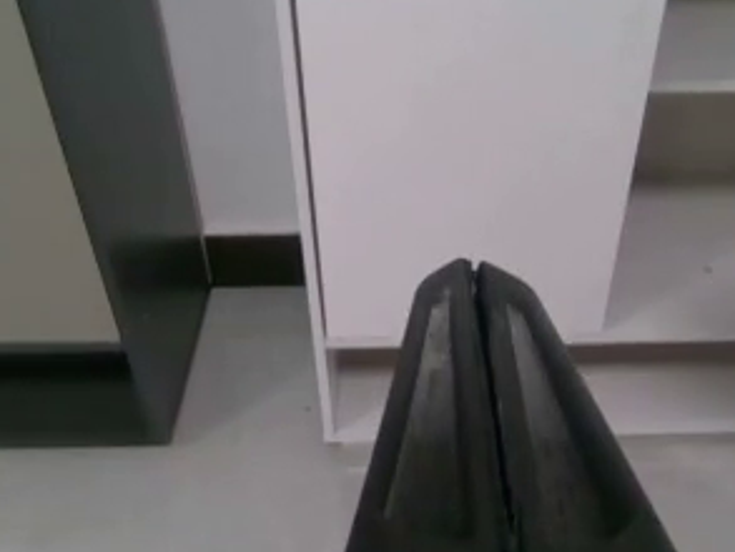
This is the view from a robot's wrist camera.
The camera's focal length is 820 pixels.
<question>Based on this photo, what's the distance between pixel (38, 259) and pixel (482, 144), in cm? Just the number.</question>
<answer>39.4</answer>
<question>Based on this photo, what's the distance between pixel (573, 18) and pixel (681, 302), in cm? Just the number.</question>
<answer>33.8</answer>
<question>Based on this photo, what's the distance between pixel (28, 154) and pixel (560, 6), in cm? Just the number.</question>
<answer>42.5</answer>
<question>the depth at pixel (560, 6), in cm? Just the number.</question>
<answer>60.1</answer>
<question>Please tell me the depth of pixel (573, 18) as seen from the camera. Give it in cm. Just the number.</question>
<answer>60.6</answer>
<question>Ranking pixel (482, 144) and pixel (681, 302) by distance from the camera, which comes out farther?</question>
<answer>pixel (681, 302)</answer>
